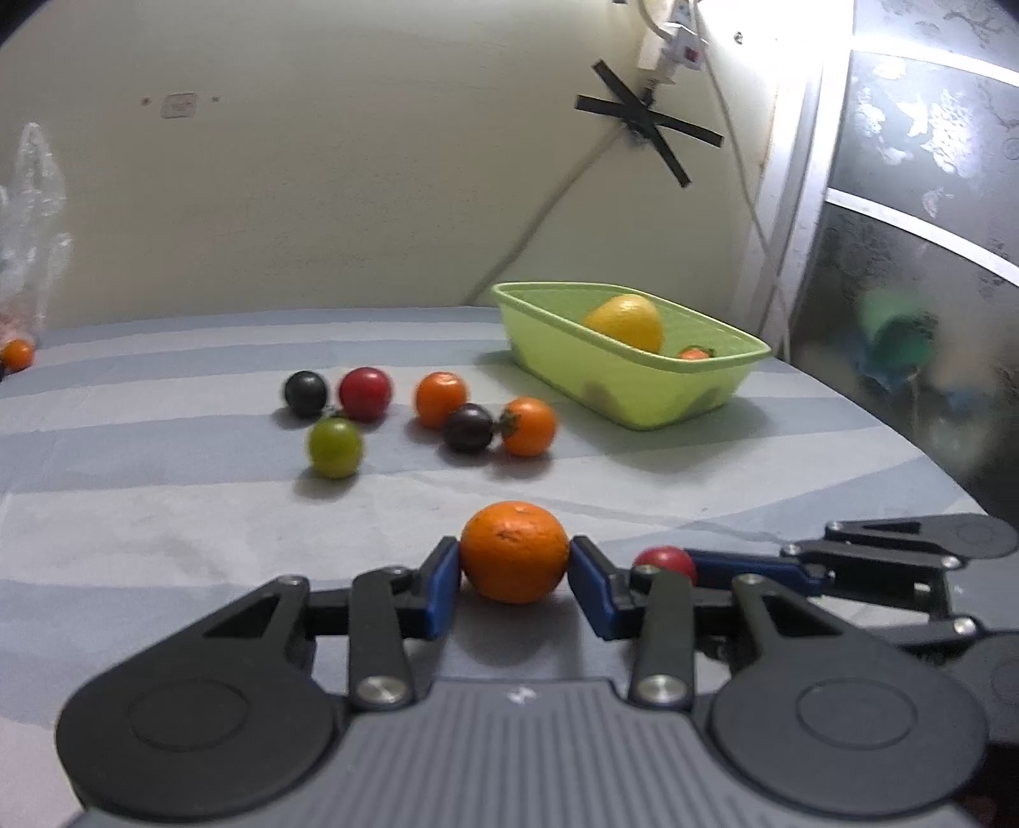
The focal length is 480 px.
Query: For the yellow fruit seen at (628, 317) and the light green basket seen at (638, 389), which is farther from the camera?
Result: The yellow fruit.
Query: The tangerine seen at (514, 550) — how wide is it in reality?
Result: 3.2 cm.
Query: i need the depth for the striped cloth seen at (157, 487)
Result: 16.7 cm.
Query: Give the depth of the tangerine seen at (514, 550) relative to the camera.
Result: 13.2 cm.
